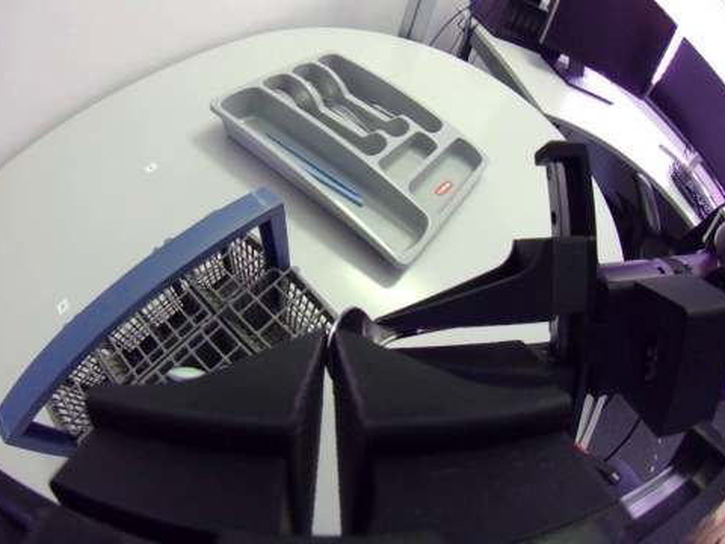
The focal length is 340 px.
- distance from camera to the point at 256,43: 24.3 inches.
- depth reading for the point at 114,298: 4.8 inches.
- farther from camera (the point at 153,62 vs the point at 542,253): The point at 153,62.
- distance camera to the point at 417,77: 26.2 inches.
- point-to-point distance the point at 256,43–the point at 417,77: 14.7 inches.
